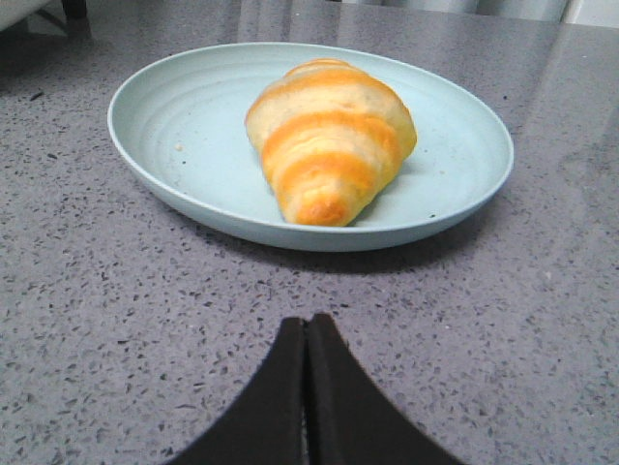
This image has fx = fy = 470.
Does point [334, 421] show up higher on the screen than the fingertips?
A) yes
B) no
B) no

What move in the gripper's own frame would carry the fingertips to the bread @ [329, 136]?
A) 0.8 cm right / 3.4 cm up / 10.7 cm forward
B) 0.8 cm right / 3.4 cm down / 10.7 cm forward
A) 0.8 cm right / 3.4 cm up / 10.7 cm forward

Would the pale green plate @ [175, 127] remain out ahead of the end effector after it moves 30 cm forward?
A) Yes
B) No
B) No

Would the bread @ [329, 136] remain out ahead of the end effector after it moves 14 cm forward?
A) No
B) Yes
A) No

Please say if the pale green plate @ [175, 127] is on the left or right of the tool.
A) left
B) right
A) left

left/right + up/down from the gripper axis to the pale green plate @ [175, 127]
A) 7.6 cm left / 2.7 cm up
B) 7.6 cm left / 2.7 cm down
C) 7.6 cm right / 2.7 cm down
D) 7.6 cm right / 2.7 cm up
A) 7.6 cm left / 2.7 cm up

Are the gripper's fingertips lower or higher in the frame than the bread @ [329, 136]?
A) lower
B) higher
A) lower

